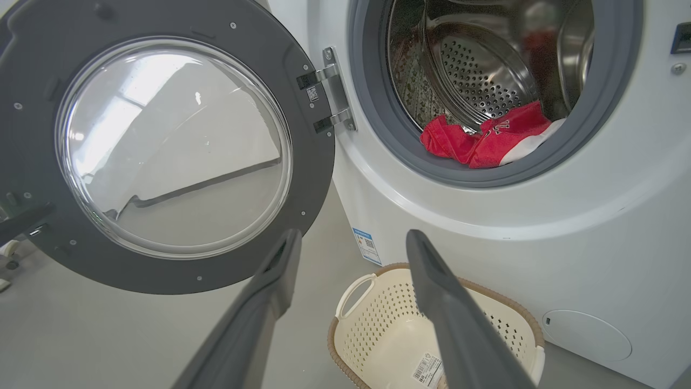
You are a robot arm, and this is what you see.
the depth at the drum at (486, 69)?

561 mm

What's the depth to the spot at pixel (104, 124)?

297 mm

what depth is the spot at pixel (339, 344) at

417 mm

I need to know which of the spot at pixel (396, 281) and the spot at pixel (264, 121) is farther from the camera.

the spot at pixel (396, 281)

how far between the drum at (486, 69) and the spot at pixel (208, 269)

658 mm

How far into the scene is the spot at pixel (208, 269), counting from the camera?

400 mm

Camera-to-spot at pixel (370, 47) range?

384 mm

